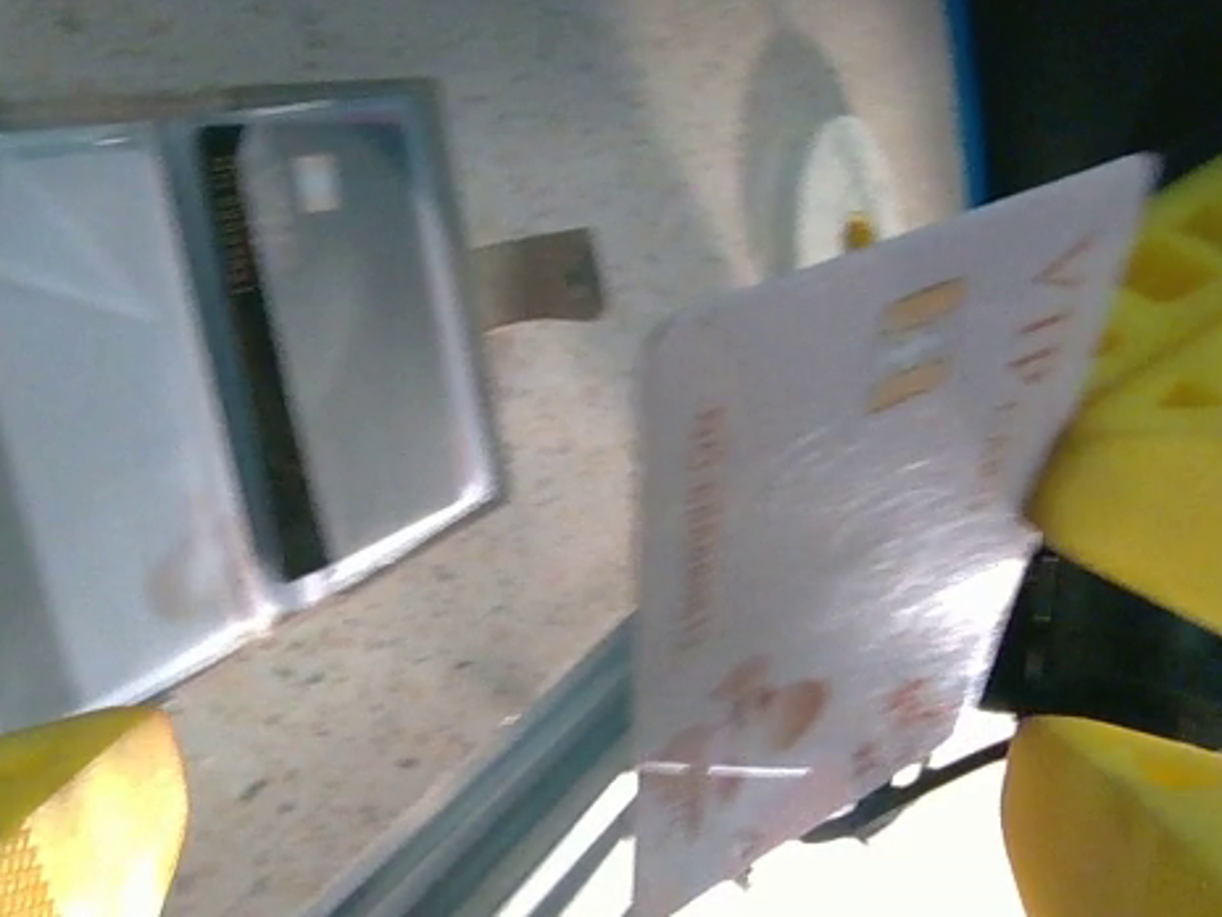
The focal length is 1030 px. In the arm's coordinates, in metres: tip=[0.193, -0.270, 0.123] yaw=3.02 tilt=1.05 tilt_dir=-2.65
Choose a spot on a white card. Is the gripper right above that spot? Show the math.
White card: pixel (851, 420)
Going straight down, the gripper lands at: (21, 635)
Gap right in the image: about 0.005 m
Gap up in the image: about 0.032 m
Image right, in the arm's axes = (cos(yaw), sin(yaw)) = (cos(3.02), sin(3.02)) = (-0.993, 0.121)
Image up, in the arm's axes = (-sin(yaw), cos(yaw)) = (-0.121, -0.993)
Move = gap right * image right + gap up * image up = 0.005 * (-0.993, 0.121) + 0.032 * (-0.121, -0.993) = (-0.009, -0.031) m
New position = tip + move = (0.193, -0.270) + (-0.009, -0.031) = (0.184, -0.301) m
Length of the move = sqrt((-0.009)^2 + (-0.031)^2) = 0.032 m
Lined up (within 0.02 m)? 0.032 >= 0.02, so no
